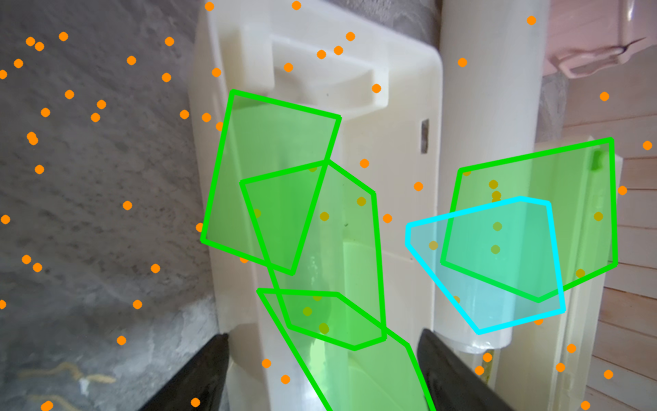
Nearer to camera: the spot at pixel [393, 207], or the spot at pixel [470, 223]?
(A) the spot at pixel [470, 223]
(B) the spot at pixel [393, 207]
B

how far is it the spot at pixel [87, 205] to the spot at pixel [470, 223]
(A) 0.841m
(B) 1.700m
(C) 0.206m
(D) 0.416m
C

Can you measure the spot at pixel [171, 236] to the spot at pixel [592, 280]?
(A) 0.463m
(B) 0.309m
A

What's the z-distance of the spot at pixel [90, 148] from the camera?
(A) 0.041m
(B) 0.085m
B

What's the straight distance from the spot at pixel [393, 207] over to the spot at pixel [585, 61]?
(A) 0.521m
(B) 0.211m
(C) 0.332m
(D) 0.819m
B

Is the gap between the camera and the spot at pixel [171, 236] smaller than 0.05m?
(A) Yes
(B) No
B

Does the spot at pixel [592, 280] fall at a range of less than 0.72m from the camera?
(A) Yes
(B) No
A

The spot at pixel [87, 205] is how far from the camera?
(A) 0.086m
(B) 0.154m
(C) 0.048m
A

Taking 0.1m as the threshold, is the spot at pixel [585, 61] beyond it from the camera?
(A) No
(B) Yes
B

